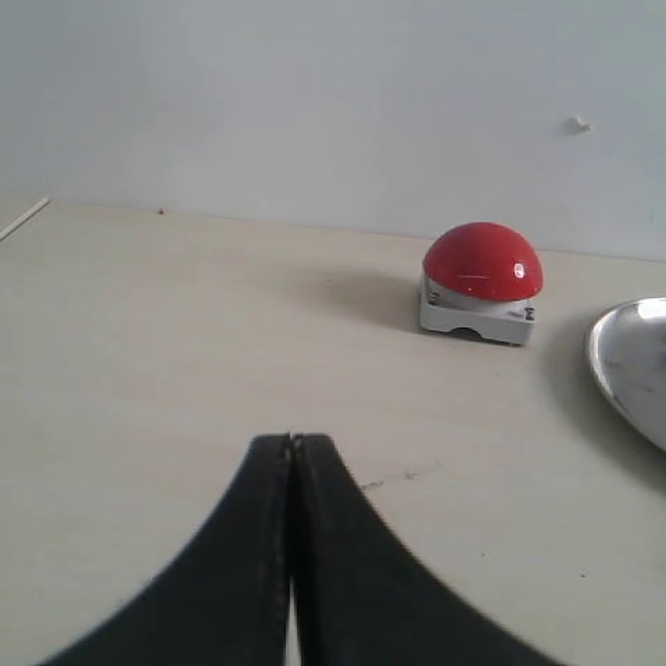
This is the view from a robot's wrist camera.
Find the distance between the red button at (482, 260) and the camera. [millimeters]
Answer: 509 millimeters
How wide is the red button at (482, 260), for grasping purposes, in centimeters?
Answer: 8.6 centimeters
